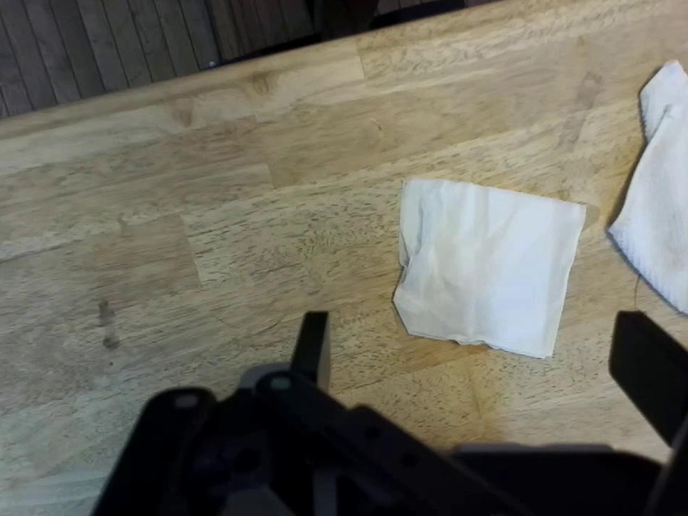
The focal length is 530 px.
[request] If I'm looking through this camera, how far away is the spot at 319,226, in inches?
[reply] 18.2 inches
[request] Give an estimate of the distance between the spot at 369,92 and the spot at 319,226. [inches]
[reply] 4.8 inches
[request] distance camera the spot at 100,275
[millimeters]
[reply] 461 millimeters
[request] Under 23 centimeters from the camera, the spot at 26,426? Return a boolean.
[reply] false
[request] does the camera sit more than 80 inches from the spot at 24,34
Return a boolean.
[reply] false
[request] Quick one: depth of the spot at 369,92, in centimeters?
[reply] 45.1 centimeters
